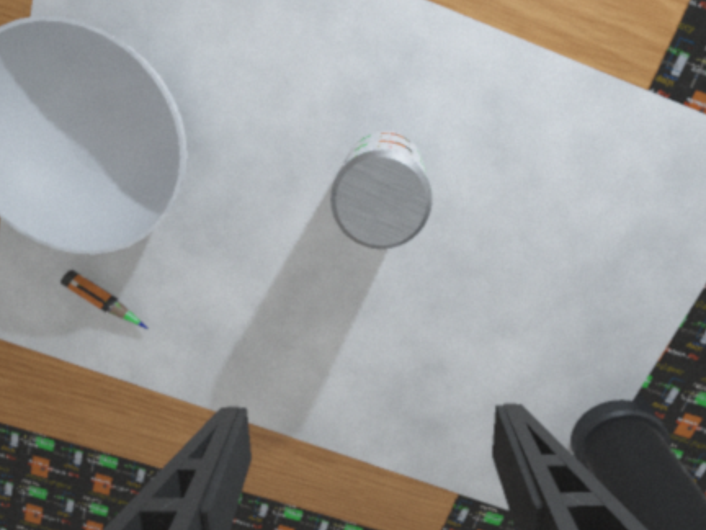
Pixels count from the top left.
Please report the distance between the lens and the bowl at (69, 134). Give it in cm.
46.0 centimeters.

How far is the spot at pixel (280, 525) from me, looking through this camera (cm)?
154.3 centimeters.

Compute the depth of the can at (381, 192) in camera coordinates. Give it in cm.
33.6 centimeters.

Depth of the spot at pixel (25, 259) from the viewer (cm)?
50.8 centimeters.

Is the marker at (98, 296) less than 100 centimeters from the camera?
Yes.

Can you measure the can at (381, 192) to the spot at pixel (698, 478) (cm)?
150.7 centimeters.

